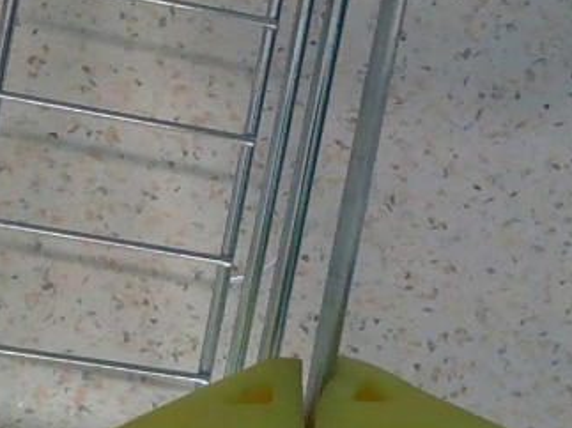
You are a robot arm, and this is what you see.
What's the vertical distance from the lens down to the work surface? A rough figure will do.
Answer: The lens's height over the work surface is 0.19 m.
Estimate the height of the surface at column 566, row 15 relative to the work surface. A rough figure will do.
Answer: The surface at column 566, row 15 is 0.00 m above the work surface.
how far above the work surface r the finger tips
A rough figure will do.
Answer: The fingertips are 0.10 m off the work surface.
